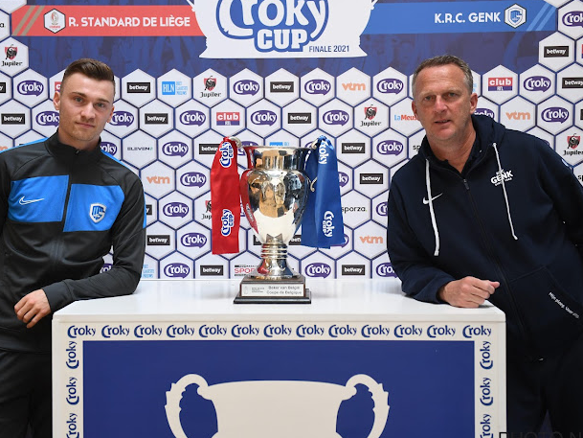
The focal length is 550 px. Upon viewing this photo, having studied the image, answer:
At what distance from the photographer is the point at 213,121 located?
2238 mm

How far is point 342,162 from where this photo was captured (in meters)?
2.25

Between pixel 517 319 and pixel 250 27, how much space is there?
1.48 metres

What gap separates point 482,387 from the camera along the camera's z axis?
1545 millimetres

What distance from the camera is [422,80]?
1.79m

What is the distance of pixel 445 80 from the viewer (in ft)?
5.77

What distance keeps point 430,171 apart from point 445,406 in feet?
2.51

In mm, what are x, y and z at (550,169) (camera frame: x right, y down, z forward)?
(844, -162, 1784)

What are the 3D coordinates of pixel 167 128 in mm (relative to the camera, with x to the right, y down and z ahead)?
(-512, -370, 2238)

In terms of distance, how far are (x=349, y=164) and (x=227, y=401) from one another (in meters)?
1.11

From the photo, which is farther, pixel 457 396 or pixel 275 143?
pixel 275 143

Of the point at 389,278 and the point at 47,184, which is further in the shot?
the point at 389,278

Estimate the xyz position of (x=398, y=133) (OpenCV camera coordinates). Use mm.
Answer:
(439, -349, 2239)

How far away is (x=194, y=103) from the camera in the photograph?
2.23 m

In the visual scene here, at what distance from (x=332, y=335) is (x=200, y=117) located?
1.12m

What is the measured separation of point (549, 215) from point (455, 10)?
37.2 inches

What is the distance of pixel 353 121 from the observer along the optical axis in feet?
7.35

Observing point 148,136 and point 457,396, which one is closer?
point 457,396

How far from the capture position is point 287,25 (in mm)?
2214

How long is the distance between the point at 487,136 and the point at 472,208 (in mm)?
248

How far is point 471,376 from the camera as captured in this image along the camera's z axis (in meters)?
1.55
